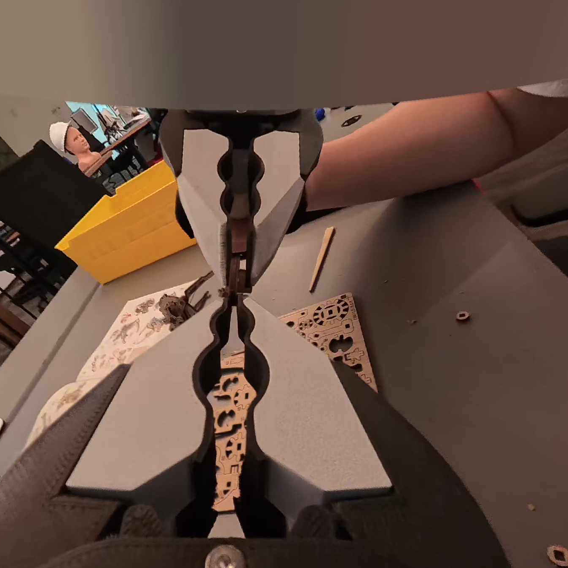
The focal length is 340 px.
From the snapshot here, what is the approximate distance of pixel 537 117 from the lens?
0.344 meters

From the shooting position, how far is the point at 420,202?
373 millimetres

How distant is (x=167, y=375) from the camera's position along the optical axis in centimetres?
8.5

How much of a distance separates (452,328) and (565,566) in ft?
0.438

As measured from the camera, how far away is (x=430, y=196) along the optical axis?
376mm

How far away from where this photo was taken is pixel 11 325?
242.1 cm

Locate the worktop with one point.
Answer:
(488, 363)

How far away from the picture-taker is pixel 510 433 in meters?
0.179

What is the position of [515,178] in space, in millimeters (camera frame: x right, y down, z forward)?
(891, -392, 1561)

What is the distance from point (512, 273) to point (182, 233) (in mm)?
433

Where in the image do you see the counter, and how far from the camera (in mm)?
[467, 384], 207 mm

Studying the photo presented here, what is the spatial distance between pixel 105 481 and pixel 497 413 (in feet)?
0.651

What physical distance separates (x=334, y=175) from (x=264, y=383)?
0.288m

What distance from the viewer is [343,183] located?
349 millimetres

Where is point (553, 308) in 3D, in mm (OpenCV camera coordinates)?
(156, 18, 226)

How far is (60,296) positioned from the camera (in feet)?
2.271
